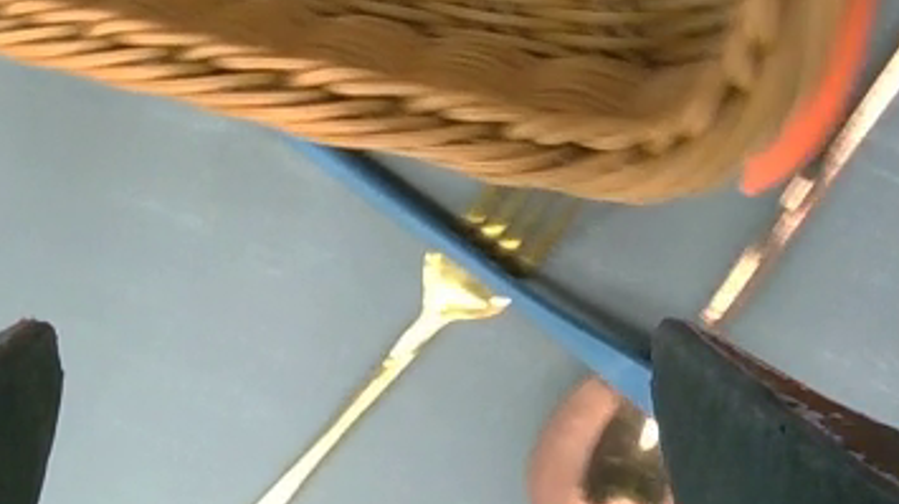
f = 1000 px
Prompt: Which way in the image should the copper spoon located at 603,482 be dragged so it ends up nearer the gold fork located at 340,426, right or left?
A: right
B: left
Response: B: left

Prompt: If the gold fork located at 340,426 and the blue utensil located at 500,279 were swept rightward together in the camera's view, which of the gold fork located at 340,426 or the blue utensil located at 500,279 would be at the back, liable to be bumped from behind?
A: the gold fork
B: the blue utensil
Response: A: the gold fork

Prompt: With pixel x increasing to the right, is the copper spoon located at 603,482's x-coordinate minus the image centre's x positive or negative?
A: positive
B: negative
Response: A: positive

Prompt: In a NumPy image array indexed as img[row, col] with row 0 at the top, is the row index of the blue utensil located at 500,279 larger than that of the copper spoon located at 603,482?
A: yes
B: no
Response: B: no

